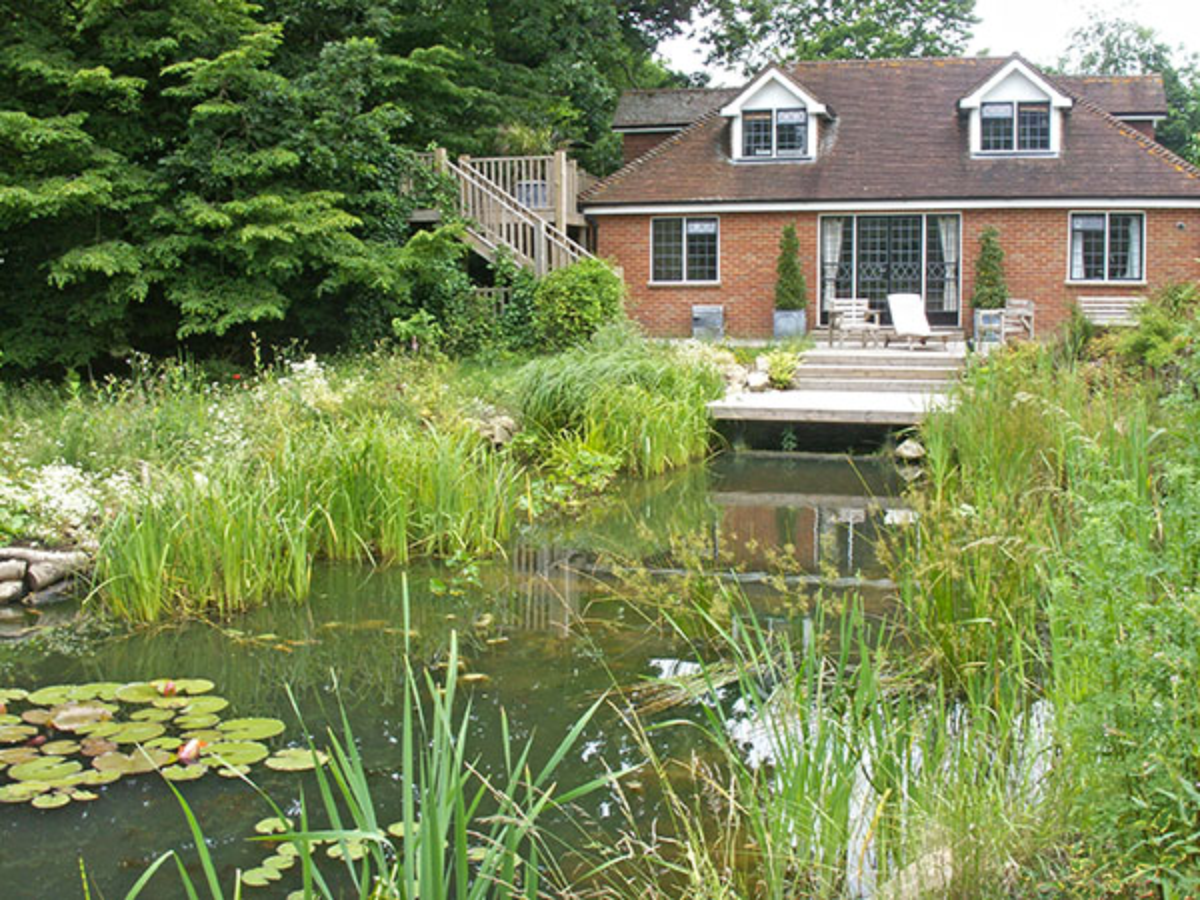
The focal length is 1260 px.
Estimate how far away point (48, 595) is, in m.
7.357
